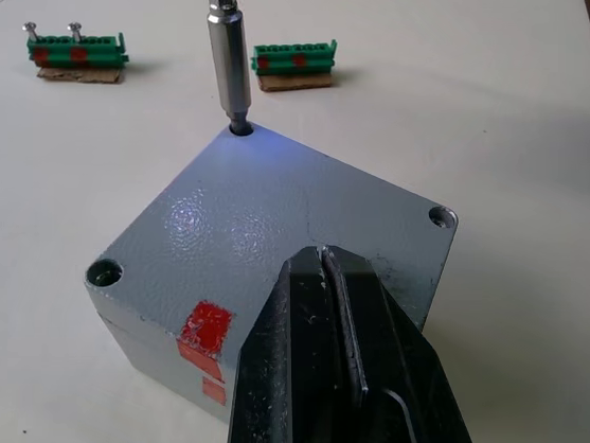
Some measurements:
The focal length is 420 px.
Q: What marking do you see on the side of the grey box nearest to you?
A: There are patches of red paint or tape running over the edge and down the side.
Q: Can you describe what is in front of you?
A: A grey box with holes at its corners sits on a pale surface, and a metal driver-like tool is pointing down into one of the holes. Behind it are two green pieces with red marks, each resting on a bit of brown material, and one of them holds two screws. Black gripper fingers are visible at the bottom of the view.
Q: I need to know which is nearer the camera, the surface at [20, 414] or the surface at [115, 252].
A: The surface at [115, 252], by the look of it.
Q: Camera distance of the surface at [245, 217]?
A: The camera is 11.3 cm from the surface at [245, 217].
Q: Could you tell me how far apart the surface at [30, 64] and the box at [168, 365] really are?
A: Just about 20.5 cm.
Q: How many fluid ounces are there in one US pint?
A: 16 US fluid ounces
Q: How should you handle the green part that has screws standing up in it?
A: Gently, keeping it upright so the screws stay in.
